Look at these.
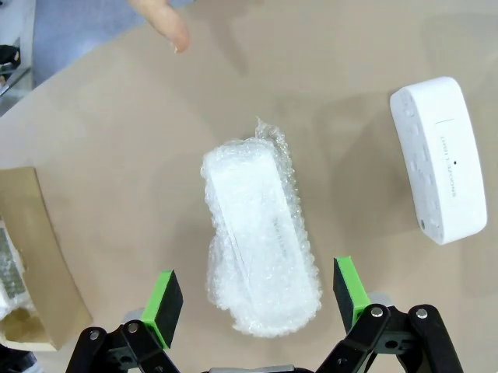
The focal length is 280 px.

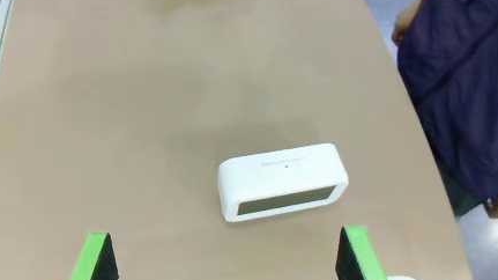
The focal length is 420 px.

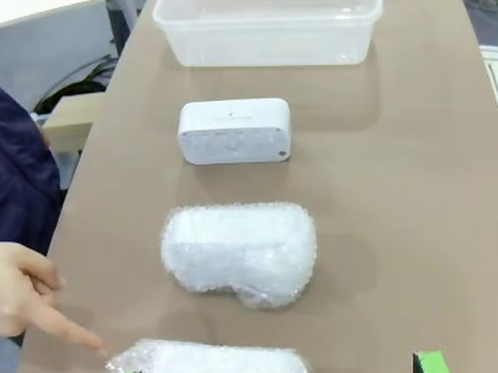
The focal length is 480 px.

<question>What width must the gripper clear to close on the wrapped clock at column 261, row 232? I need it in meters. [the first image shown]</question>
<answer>My estimate is 0.074 m.</answer>
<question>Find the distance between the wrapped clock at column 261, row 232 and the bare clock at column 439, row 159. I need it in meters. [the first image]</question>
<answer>0.145 m or so.</answer>
